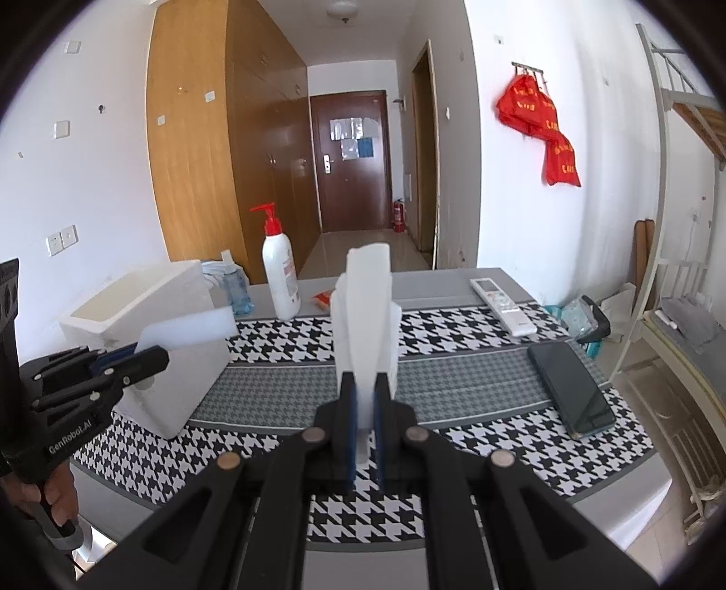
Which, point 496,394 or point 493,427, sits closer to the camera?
point 493,427

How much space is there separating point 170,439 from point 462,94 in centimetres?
179.2

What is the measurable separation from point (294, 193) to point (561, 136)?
230.6 cm

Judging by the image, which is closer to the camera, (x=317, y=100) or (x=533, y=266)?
(x=533, y=266)

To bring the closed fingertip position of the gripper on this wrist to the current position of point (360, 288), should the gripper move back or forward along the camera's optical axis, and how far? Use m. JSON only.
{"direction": "forward", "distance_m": 0.024}

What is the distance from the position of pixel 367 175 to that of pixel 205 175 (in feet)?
8.85

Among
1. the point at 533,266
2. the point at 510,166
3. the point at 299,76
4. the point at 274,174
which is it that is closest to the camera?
the point at 510,166

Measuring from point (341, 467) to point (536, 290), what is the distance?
1764 millimetres

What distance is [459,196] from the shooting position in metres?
1.53

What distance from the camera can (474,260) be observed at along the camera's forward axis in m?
1.42

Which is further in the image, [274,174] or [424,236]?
[424,236]

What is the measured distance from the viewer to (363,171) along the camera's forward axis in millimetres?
3485

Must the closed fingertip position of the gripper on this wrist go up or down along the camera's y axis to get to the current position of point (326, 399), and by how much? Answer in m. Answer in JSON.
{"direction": "down", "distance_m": 0.070}

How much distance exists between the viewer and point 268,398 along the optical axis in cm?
32.0

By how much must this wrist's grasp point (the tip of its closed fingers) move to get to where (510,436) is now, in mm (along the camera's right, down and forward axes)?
(154, 98, 113)

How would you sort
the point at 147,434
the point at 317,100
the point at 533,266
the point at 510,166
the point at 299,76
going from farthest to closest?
the point at 317,100, the point at 299,76, the point at 533,266, the point at 510,166, the point at 147,434

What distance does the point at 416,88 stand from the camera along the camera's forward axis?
79.81 inches

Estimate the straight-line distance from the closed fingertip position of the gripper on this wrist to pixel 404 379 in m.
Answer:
0.22

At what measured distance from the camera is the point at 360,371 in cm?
12.0

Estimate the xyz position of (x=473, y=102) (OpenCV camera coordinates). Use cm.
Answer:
(55.3, -103.9, 103.3)

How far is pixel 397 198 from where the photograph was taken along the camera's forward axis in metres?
3.68

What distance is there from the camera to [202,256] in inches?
58.17

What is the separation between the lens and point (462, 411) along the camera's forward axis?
0.28 m

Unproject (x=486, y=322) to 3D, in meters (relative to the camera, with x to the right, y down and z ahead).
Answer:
(0.203, 0.022, 0.429)

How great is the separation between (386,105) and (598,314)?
3470mm

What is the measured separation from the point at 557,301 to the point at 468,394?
5.467 feet

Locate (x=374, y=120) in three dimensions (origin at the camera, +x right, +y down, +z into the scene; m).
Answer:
(0.148, -2.541, 3.114)
